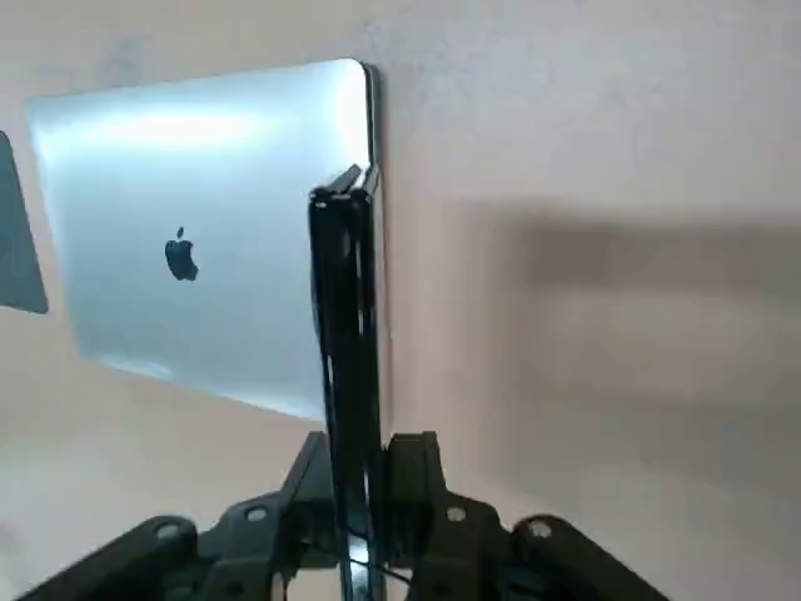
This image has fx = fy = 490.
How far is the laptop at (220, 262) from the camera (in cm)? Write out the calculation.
Physical size ≈ 21.0 cm
Edges: (197, 79), (238, 399)
Size in pixels = sqrt((238 - 197)^2 + (399 - 79)^2) = 323 px
Depth = focal length * physical size / size in pixels = 490 * 21.0 / 323 = 31.9 cm
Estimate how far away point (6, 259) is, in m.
0.447
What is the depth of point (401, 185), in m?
0.255
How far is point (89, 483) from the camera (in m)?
0.495
